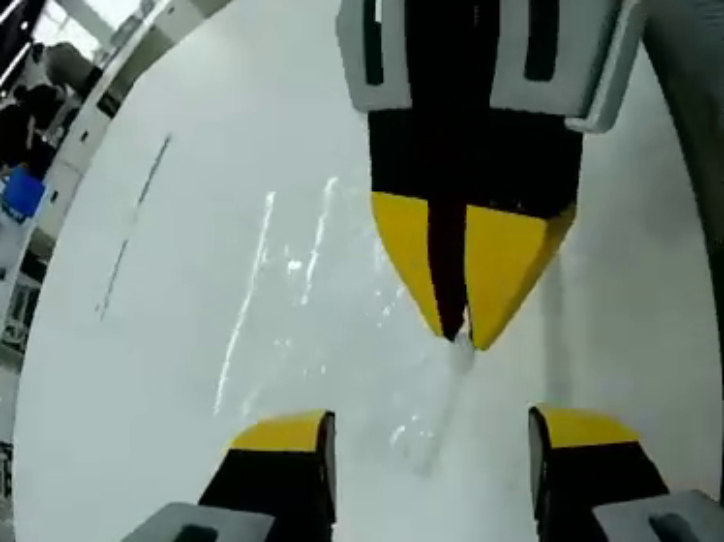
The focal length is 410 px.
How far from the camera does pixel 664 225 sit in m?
0.145

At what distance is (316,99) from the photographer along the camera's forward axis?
1.130ft

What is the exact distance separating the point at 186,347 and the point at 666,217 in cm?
34.0

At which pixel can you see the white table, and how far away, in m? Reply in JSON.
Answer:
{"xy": [210, 109], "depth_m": 0.499}

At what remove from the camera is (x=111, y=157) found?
2.659 ft

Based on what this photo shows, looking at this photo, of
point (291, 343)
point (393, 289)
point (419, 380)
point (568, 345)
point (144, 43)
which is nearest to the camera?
point (568, 345)

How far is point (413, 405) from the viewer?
188 mm

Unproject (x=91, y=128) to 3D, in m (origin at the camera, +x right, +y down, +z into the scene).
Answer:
(-1.669, -0.778, 1.976)

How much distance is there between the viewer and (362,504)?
183 mm

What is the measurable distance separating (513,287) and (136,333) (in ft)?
1.314

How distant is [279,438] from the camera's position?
0.312ft

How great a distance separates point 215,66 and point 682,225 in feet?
2.186

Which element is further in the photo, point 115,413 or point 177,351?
point 115,413

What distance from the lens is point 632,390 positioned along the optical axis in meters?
0.133

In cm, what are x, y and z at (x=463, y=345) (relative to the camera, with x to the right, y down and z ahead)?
(4.6, 3.5, 18.6)

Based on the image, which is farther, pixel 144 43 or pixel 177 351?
pixel 144 43

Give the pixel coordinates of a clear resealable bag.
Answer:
[310,285]

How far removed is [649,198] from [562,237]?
10.2 cm

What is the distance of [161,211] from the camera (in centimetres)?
45.4
